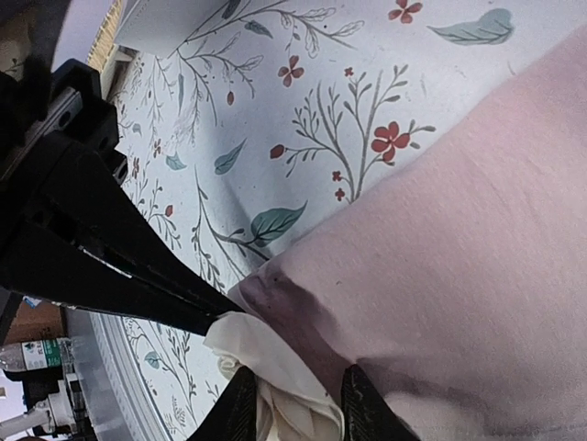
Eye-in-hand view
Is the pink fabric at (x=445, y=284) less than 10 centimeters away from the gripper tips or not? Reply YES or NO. YES
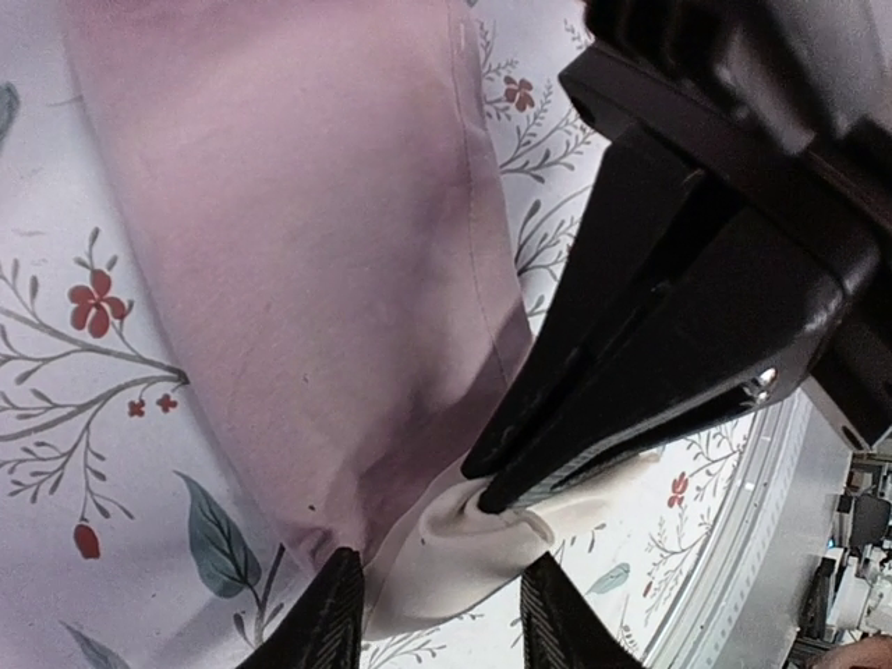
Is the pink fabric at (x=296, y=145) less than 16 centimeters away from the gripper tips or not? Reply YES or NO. YES
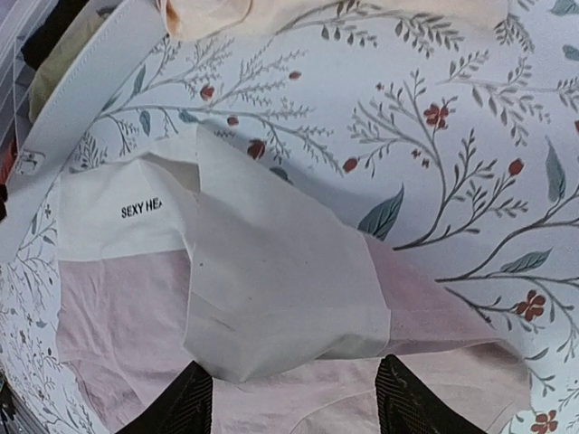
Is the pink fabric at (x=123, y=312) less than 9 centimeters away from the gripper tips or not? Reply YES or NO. NO
